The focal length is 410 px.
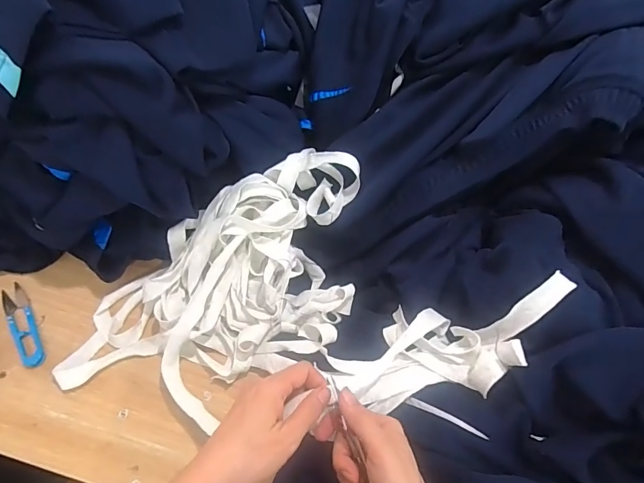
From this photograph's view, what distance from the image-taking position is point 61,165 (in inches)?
16.39

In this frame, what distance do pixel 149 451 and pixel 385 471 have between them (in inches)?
10.92

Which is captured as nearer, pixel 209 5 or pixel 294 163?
pixel 209 5

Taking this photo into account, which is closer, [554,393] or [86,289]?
[554,393]

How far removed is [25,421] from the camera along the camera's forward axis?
453 mm

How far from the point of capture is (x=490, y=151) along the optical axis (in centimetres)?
43.7

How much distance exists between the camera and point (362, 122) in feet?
1.67

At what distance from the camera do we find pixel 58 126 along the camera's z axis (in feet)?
1.27

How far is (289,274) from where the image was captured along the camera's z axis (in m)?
0.49

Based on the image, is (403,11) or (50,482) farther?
(50,482)

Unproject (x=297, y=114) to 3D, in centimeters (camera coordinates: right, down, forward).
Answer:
(-3.3, -17.2, 55.3)

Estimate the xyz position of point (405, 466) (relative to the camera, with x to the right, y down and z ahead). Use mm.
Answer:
(63, 172, 313)

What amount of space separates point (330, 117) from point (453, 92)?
0.491 ft

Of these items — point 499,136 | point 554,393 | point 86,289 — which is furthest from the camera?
point 86,289

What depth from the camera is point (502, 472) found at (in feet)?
1.25

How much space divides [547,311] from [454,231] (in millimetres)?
127

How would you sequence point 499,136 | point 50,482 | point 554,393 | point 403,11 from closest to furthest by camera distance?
point 554,393, point 499,136, point 403,11, point 50,482

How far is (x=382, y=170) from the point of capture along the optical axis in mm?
477

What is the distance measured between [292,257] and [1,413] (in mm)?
368

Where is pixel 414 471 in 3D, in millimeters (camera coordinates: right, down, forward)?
(72, 177, 317)

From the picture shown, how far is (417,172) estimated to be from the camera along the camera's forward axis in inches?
18.31

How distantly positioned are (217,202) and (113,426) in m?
0.28

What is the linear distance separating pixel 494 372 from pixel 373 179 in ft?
0.79
